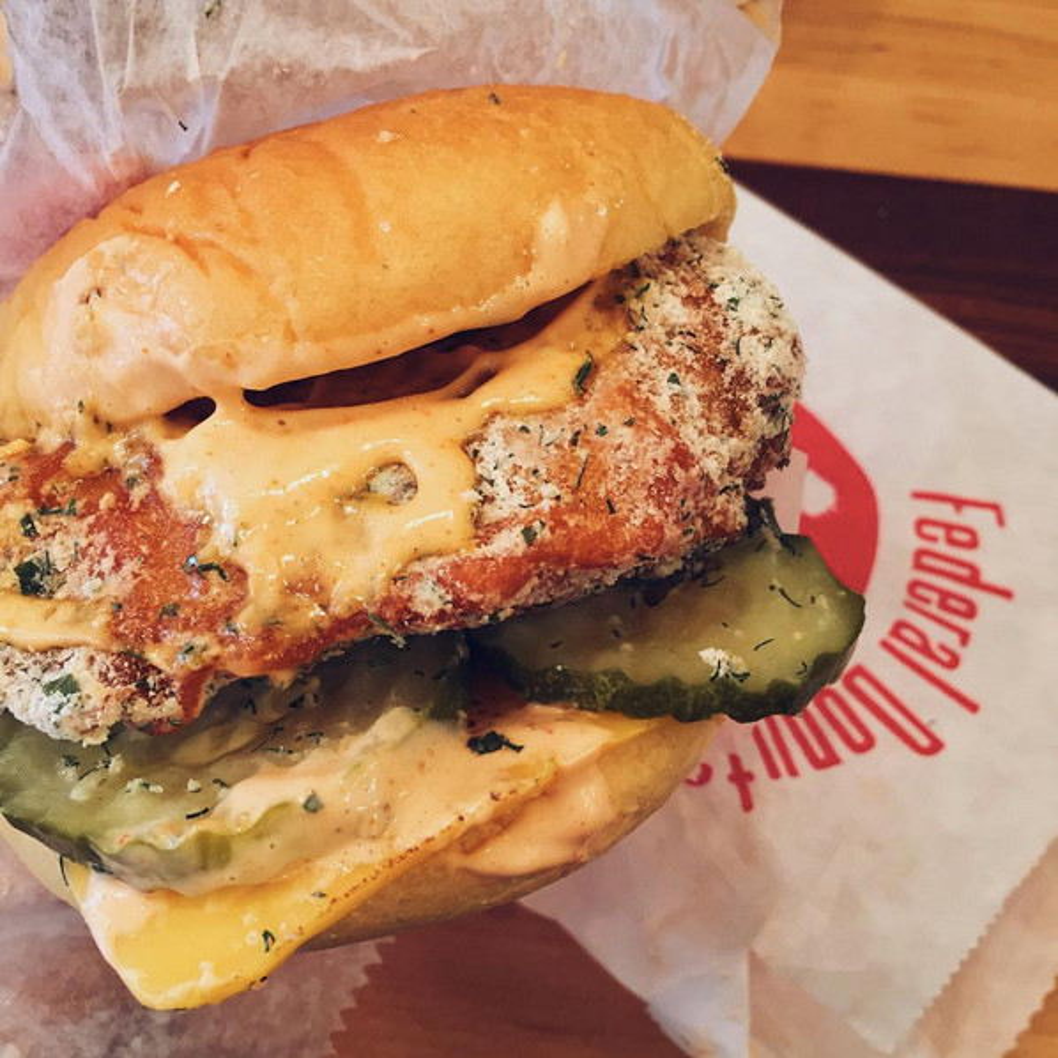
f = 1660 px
The distance between the lens and the melted cheese at pixel (352, 871) is 8.2 inches.
The actual distance between the pickle slice at pixel (690, 639) and the melted cheese at pixel (352, 871) is close to 2.2 inches.
